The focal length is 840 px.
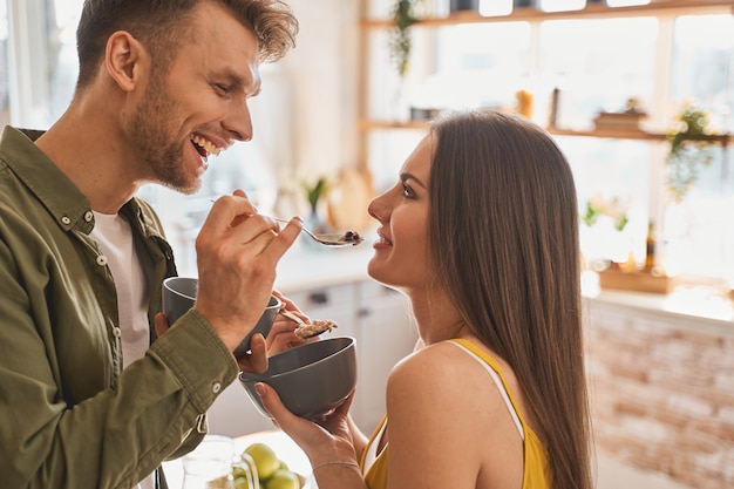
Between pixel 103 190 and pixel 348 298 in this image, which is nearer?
pixel 103 190

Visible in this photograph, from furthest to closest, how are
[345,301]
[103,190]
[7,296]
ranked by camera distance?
[345,301] → [103,190] → [7,296]

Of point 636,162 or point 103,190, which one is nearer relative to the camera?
point 103,190

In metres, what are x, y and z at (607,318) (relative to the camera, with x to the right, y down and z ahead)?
(1.02, 0.31, 3.56)

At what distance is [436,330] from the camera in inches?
58.9

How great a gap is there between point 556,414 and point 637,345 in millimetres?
2266

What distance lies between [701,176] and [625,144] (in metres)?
0.43

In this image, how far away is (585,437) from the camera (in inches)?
56.1

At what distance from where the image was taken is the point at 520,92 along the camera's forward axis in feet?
13.1

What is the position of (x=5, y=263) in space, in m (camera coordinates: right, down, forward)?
(-0.48, 0.02, 1.11)

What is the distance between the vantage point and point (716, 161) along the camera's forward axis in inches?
143

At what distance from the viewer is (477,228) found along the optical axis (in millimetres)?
1364

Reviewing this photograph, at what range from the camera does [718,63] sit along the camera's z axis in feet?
12.0

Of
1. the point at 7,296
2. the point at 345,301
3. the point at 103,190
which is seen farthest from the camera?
the point at 345,301

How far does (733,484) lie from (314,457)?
233 centimetres

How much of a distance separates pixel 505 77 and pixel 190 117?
10.2ft

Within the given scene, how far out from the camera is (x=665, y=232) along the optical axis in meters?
3.65

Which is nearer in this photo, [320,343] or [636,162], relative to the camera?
[320,343]

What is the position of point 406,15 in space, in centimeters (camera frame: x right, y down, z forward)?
(20, -118, 434)

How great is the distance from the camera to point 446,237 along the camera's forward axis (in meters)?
1.40

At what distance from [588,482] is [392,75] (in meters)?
3.70

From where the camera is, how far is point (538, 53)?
4227mm

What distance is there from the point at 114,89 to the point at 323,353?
604 mm
